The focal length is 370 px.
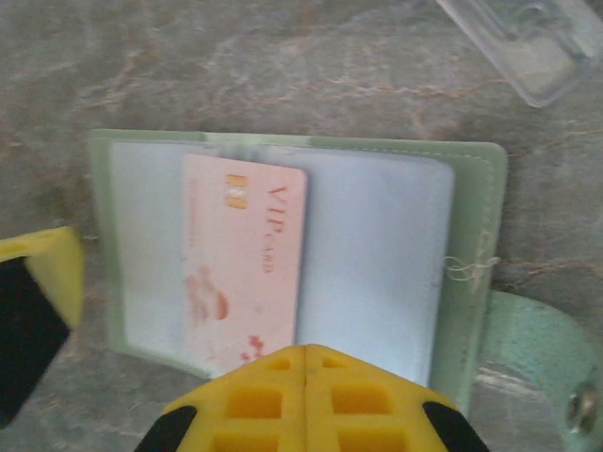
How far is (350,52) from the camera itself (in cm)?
11.3

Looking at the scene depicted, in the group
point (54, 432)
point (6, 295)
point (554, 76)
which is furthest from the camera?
point (54, 432)

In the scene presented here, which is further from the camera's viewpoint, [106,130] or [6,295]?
[106,130]

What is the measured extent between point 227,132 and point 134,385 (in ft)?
0.473

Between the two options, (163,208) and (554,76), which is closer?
(554,76)

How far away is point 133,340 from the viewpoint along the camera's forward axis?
18.5 cm

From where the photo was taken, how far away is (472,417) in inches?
4.62

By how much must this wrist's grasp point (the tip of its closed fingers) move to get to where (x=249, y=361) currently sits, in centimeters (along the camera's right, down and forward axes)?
(-2.3, 2.0, 5.3)

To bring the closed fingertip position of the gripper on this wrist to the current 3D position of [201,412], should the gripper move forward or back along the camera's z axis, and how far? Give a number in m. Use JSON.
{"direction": "back", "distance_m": 0.031}

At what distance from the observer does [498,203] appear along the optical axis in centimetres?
10.3

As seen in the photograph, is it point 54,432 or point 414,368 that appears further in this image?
point 54,432

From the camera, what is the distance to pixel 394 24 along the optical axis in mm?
106

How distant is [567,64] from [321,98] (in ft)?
0.218

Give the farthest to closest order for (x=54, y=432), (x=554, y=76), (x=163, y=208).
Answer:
(x=54, y=432), (x=163, y=208), (x=554, y=76)

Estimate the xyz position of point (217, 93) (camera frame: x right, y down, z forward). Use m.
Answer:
(-0.033, -0.048, 0.137)

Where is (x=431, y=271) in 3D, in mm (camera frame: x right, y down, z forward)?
(39, 15, 114)

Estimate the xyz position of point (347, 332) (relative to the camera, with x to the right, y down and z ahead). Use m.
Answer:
(0.015, 0.039, 0.129)

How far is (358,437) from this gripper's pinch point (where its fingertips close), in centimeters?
3.6

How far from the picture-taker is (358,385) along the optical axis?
71 millimetres

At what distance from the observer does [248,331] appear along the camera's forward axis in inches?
5.66

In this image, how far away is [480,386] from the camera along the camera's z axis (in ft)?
0.375

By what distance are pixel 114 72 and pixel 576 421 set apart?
0.658ft

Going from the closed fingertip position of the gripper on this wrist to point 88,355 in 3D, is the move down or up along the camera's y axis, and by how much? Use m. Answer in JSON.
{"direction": "down", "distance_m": 0.039}

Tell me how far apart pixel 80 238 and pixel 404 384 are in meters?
0.180

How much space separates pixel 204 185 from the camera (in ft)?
0.462

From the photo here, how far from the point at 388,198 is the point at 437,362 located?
5.6 centimetres
